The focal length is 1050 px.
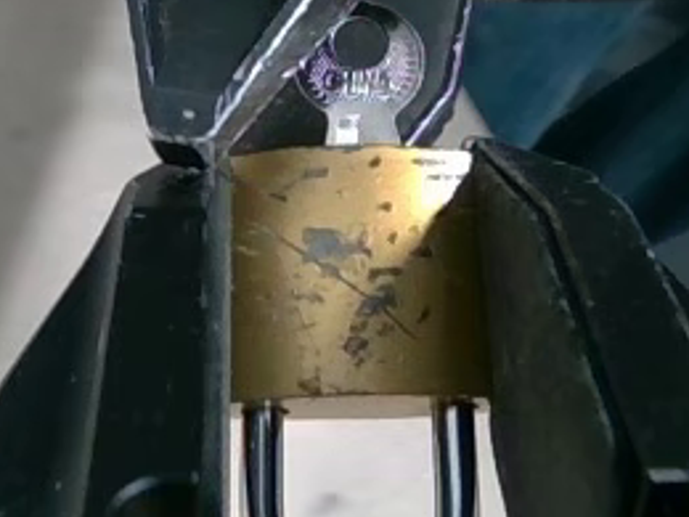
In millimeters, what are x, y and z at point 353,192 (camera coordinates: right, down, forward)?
(1, -6, 95)

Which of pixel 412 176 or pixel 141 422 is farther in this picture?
pixel 412 176

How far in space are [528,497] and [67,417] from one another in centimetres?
3.6

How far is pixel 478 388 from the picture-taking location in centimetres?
9.4

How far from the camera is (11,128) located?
0.248 m

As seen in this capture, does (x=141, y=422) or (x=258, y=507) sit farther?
(x=258, y=507)

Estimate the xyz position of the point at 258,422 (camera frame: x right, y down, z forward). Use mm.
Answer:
(-8, 14, 94)

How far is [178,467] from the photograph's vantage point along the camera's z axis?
6.2cm

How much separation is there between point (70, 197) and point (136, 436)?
19.2cm

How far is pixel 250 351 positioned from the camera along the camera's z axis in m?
0.093

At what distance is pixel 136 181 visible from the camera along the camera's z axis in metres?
0.089

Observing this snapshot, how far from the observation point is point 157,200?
8.5 centimetres

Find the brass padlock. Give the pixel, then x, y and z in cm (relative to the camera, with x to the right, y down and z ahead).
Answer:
(353, 279), at (0.1, 0.2, 9.4)

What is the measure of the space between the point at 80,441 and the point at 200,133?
38 mm

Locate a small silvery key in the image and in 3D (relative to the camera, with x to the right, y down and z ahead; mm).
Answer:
[364,59], at (2, -19, 101)

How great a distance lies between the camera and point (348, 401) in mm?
94

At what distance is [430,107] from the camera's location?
0.107 m
